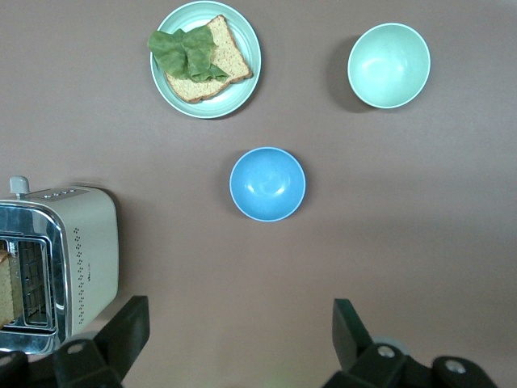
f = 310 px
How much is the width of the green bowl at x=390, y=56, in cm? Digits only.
13.3
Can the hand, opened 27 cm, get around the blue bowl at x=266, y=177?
yes
